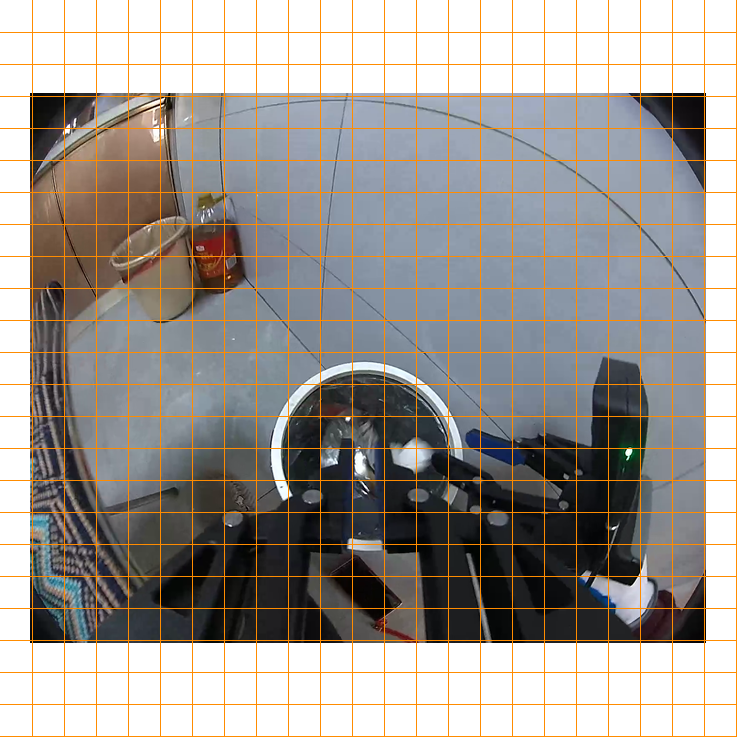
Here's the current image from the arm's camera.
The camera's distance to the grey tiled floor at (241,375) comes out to 63 cm.
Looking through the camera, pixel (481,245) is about 21 cm away.
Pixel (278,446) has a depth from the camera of 29 cm.
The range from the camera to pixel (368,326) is 44 cm.
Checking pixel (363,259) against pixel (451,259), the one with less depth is pixel (451,259).
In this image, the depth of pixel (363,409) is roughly 42 cm.
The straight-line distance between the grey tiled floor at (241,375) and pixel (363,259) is 46 cm.
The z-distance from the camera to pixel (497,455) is 19 cm.
